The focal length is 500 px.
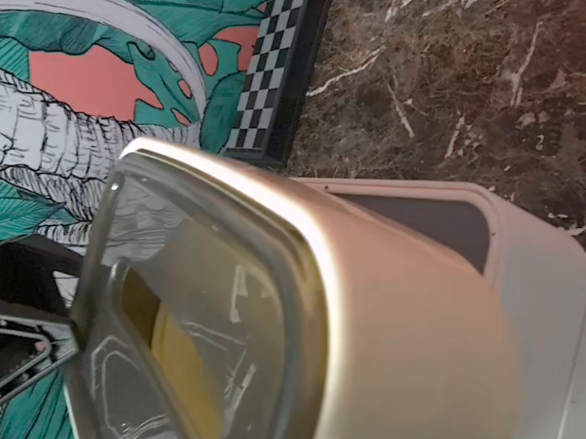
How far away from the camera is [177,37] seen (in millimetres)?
804

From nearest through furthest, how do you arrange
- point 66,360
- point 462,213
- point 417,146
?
point 462,213 → point 66,360 → point 417,146

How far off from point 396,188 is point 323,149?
467 millimetres

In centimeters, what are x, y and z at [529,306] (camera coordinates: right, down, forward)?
(7.5, 2.6, 15.6)

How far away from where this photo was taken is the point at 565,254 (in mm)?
171

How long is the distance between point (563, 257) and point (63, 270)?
0.235m

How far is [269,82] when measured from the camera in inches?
28.55

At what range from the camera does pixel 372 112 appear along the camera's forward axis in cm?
58.6

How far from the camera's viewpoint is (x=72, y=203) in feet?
2.414

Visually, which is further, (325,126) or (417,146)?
(325,126)

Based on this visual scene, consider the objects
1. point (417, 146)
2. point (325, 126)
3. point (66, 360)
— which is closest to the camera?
point (66, 360)

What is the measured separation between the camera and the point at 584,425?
18.5 centimetres

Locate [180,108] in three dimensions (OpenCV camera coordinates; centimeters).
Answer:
(-17.7, -16.2, 81.4)

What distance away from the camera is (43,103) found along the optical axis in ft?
2.314

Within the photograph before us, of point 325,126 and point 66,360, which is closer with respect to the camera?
point 66,360

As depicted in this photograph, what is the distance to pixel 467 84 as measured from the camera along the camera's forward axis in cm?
48.5

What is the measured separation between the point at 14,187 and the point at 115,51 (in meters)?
0.231

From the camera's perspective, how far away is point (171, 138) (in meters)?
0.809

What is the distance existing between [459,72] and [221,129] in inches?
17.99

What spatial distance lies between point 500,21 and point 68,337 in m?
0.441

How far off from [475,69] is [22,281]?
41.5 cm

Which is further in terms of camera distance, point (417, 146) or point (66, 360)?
point (417, 146)

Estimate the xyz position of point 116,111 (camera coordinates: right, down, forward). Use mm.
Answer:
(-260, -146, 759)
